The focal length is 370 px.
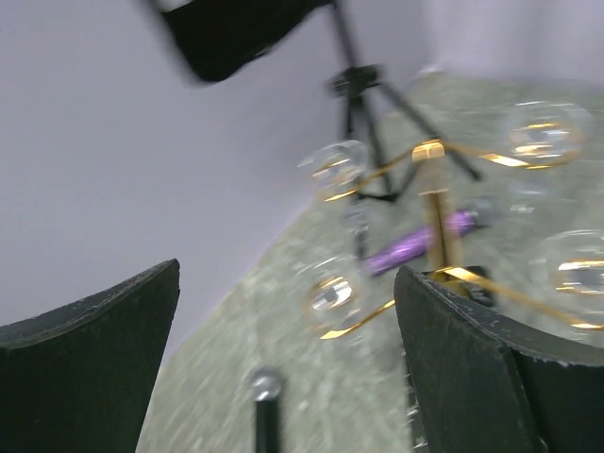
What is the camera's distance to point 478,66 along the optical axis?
2.833 feet

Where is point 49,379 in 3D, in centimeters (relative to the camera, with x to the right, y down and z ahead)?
(-5.0, 3.0, 7.3)

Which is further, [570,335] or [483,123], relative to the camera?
[483,123]

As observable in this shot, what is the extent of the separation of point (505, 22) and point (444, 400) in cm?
88.9

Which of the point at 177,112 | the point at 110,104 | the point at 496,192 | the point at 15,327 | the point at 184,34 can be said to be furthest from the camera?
the point at 496,192

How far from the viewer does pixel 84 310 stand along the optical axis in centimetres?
9.3

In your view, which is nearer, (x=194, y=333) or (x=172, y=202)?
(x=172, y=202)

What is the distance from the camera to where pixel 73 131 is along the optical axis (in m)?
0.47

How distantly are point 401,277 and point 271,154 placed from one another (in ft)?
1.96

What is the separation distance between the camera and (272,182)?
0.73m

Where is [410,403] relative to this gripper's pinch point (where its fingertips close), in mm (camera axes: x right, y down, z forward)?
(158, 226, 362)

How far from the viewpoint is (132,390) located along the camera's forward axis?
0.356 feet

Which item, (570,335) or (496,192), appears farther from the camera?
(496,192)

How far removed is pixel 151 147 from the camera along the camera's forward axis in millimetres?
548

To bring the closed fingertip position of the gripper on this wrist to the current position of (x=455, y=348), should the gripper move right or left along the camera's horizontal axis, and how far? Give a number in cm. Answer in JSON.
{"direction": "right", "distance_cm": 4.4}

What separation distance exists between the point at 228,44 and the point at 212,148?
0.29m

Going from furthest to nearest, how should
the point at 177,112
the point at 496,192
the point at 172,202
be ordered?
1. the point at 496,192
2. the point at 172,202
3. the point at 177,112

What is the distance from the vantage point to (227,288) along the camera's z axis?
0.75 metres

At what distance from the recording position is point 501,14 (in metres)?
0.74

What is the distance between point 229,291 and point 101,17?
49.9 cm

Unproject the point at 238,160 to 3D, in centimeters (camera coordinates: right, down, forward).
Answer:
(-11.1, -12.1, 65.9)

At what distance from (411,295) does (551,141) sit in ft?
1.01

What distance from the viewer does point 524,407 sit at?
63 millimetres

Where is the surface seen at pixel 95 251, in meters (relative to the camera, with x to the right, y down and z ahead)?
(-0.307, 0.034, 0.550)

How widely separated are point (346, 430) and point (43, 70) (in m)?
0.61

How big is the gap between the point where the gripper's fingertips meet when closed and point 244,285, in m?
0.61

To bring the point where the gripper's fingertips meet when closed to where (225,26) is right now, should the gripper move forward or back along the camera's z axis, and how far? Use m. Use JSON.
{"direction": "forward", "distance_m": 0.182}
